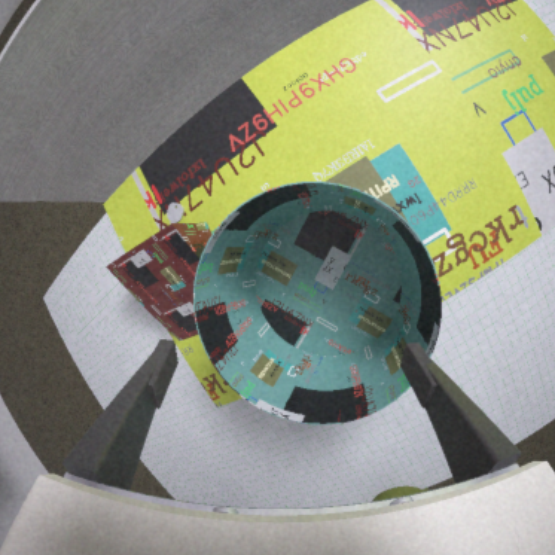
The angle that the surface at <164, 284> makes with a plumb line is 59°.
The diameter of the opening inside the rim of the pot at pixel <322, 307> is 7.2 inches.
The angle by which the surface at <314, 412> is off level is 84°.
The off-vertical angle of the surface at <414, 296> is 8°.
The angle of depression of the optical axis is 71°.
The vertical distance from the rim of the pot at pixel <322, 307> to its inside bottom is 4.1 inches.
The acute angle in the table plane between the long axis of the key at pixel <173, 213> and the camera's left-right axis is 71°.
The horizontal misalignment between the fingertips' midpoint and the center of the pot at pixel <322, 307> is 0.7 inches.
